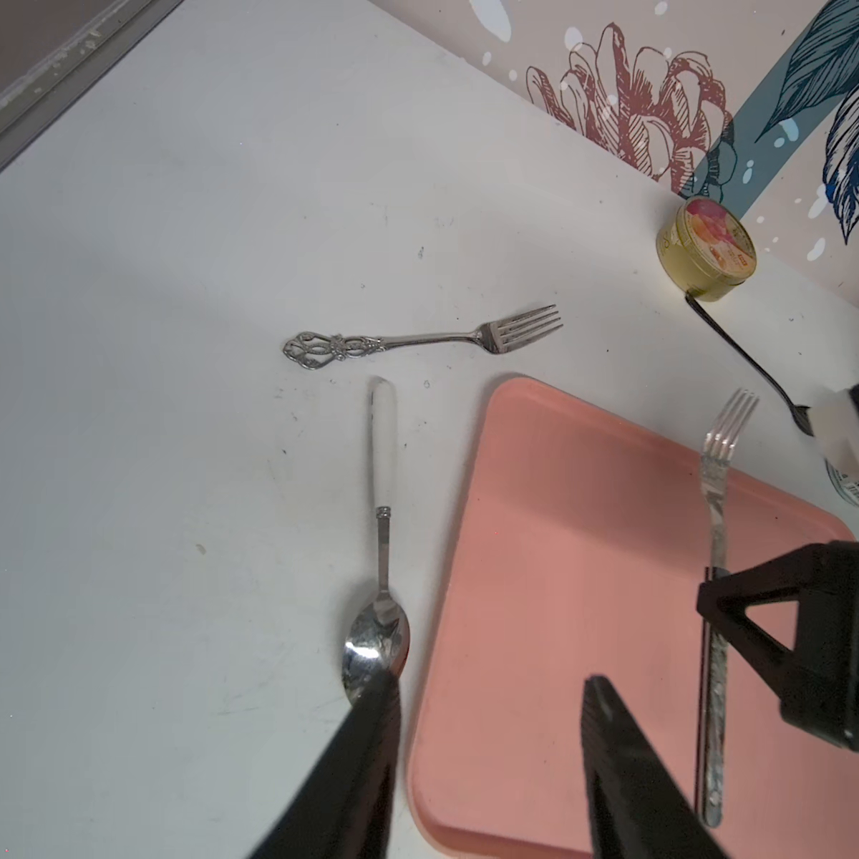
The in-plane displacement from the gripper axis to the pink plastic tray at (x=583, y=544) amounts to 62 mm right and 139 mm down.
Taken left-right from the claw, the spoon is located 66 mm left.
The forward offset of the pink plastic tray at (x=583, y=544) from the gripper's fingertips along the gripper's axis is 204 mm.
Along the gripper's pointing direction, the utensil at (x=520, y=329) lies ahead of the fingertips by 322 mm.
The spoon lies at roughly 269 mm from the camera.
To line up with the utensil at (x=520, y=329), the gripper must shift right.
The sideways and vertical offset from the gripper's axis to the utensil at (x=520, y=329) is 21 mm right and 29 mm down.
